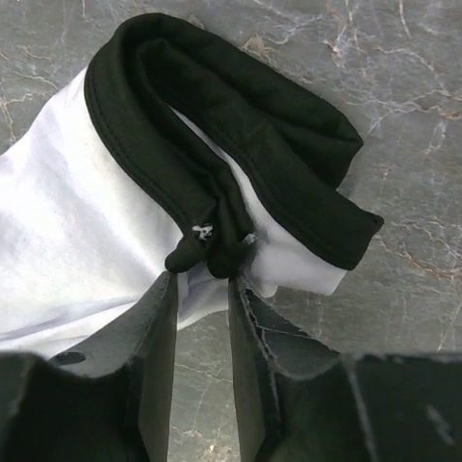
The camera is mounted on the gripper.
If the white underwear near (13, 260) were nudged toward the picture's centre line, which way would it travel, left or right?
right
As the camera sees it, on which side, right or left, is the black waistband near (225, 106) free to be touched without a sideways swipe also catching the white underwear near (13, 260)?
right
